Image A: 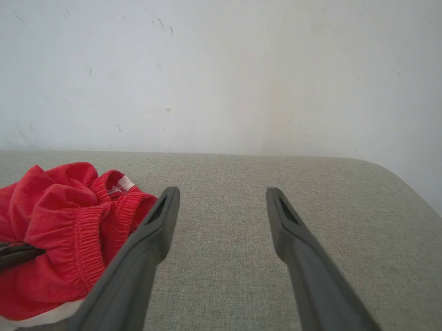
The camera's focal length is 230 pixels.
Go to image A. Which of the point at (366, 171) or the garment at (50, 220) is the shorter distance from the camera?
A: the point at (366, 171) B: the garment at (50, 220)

B

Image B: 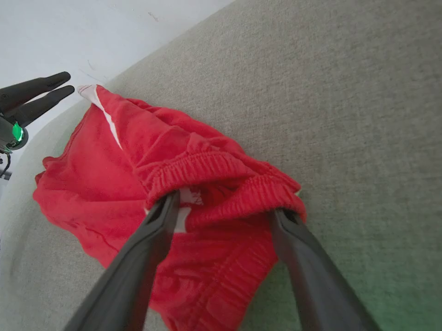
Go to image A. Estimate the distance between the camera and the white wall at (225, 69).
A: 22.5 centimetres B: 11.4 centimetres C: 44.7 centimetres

C

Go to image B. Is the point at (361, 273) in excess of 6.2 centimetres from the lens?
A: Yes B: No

A

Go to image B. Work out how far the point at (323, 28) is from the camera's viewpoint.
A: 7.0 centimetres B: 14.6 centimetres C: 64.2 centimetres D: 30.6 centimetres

B

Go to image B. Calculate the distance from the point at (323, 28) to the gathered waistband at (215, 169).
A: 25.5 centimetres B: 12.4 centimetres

B

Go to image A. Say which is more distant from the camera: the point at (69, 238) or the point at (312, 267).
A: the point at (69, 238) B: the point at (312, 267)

A

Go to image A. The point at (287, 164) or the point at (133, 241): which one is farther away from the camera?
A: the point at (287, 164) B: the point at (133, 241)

A

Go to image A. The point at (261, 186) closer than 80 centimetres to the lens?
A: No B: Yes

B

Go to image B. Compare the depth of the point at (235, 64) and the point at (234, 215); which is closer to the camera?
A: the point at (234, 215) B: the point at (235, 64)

A

